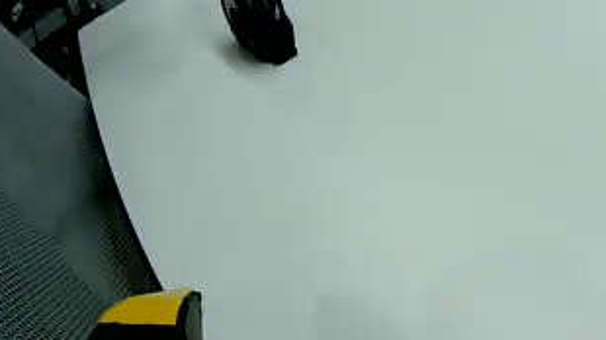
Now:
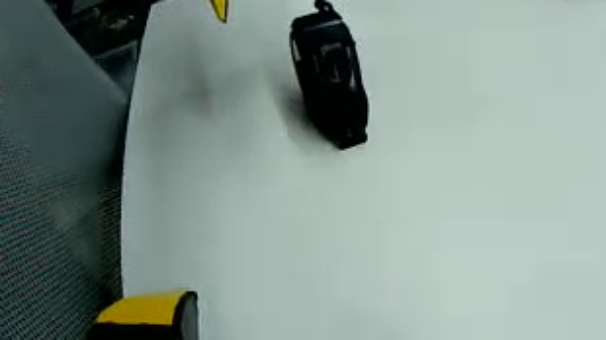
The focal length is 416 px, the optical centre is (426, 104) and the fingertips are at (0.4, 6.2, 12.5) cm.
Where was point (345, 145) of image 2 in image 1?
[281, 61]
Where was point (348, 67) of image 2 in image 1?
out of view
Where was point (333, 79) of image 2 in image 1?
[262, 7]
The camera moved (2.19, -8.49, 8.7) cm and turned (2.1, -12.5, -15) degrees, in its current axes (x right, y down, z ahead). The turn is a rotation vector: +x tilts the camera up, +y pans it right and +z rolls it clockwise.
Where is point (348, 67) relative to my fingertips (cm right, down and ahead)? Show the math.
In image 1: out of view, so can't triangulate
Estimated depth: about 30.6 cm
Right of the camera = (x - centre x) * depth / focal length = (348 - 426) * 30.6 / 416 = -5.7 cm
Down from the camera = (y - centre y) * depth / focal length = (67 - 104) * 30.6 / 416 = -2.7 cm
From the fingertips = (right, down, depth) - fingertips = (-5.7, -2.7, 30.6) - (0.4, 6.2, 12.5) = (-6.1, -8.9, 18.1) cm
Between the fingers? no
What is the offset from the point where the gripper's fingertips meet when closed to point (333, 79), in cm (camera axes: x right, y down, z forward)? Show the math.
In image 1: (262, 7)
Lens distortion: too large to triangulate
Estimated depth: about 30.2 cm
Right of the camera: about -6.9 cm
Down from the camera: about -1.9 cm
From the fingertips = (right, down, depth) - fingertips = (-6.9, -1.9, 30.2) - (0.4, 6.2, 12.5) = (-7.3, -8.1, 17.7) cm
Between the fingers? no
